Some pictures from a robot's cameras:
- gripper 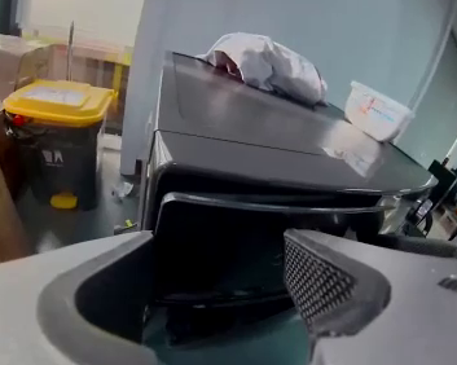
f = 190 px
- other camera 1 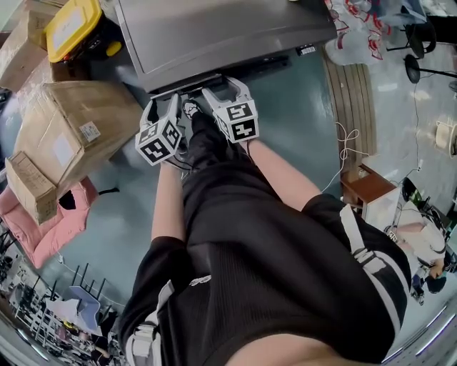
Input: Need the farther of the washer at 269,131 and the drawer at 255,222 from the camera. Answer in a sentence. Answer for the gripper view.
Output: From the camera's viewpoint, the farther of the washer at 269,131 and the drawer at 255,222 is the washer.
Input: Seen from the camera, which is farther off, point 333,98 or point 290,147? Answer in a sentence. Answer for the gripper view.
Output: Of point 333,98 and point 290,147, the camera is farther from point 333,98.
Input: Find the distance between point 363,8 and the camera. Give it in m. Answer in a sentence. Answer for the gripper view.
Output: The estimated depth of point 363,8 from the camera is 0.736 m.
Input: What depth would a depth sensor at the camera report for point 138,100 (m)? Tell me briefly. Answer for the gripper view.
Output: The camera's distance to point 138,100 comes out to 0.840 m.
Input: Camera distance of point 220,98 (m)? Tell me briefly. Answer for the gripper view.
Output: Along the camera's viewing axis, point 220,98 is 0.214 m out.
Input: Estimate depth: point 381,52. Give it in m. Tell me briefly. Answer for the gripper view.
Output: The camera is separated from point 381,52 by 0.968 m.
